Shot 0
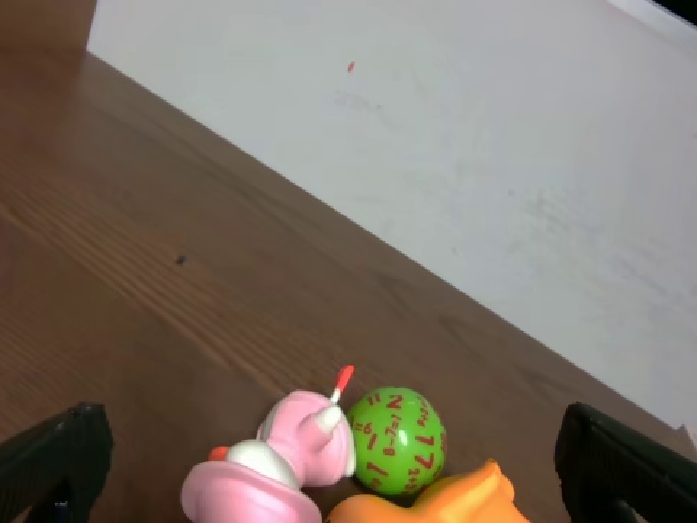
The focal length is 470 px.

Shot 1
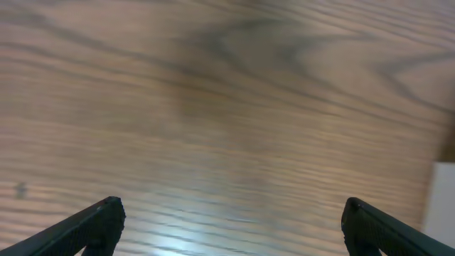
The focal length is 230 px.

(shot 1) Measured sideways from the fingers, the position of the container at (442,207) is 226 millimeters right.
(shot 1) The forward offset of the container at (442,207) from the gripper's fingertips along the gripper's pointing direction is 110 millimeters.
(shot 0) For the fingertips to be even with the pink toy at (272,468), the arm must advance 88 millimeters.
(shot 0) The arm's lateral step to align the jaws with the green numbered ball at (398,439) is 43 millimeters right.
